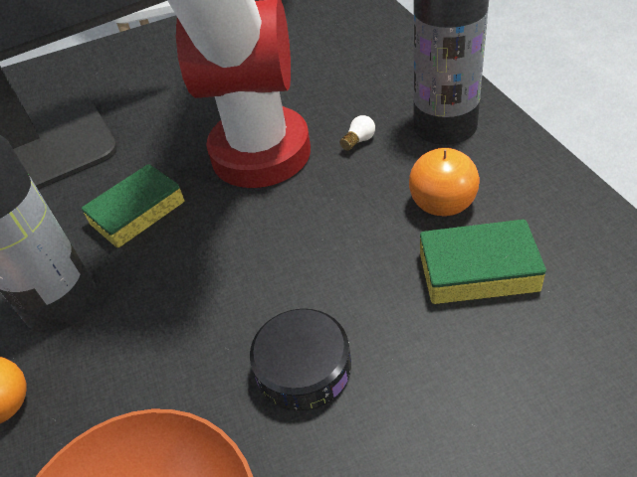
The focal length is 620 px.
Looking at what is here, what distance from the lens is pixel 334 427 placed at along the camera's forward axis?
51.0 cm

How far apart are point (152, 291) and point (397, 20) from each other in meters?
0.567

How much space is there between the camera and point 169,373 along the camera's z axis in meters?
0.563

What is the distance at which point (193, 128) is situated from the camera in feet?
2.656

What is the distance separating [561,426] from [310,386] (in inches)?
7.89

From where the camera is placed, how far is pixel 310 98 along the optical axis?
0.825 metres

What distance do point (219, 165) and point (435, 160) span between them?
246mm

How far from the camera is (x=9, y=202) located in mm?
504

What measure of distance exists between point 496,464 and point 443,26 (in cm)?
41.2

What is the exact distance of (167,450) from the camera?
1.614 ft

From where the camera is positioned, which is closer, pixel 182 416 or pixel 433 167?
pixel 182 416

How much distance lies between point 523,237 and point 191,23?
357 mm

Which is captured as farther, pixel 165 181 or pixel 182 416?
pixel 165 181

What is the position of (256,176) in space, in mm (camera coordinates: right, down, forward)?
(-70, -70, 700)

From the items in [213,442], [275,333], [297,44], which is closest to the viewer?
[213,442]

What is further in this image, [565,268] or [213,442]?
[565,268]

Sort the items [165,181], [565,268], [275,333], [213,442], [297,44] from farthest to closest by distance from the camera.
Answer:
[297,44] > [165,181] > [565,268] > [275,333] > [213,442]

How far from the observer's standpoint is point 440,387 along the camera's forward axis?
52.4cm

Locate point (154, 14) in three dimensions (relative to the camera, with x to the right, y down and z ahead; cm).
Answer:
(-41.1, -56.3, 156.2)

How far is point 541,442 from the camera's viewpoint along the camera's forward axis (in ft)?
1.583

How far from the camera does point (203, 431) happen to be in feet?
1.567

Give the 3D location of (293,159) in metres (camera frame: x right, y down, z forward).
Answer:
(-0.029, -0.090, 0.706)

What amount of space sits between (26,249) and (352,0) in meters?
0.674
